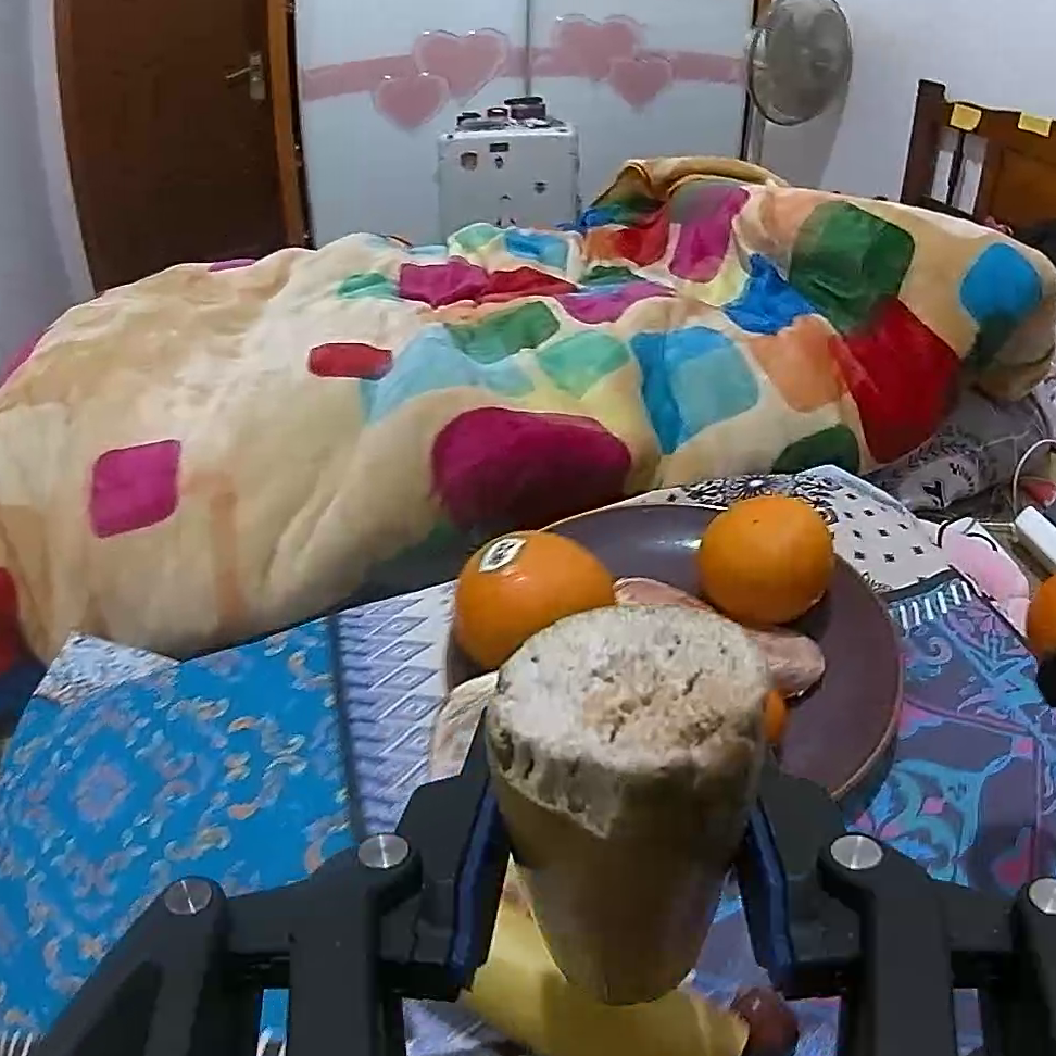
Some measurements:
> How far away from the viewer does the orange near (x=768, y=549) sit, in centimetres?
Looks like 28.4cm.
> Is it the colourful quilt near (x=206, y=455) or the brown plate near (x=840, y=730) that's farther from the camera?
The colourful quilt is further away.
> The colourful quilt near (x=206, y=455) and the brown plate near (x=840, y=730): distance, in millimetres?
About 498mm apart.
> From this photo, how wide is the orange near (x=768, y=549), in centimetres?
That'd be about 6.1cm.
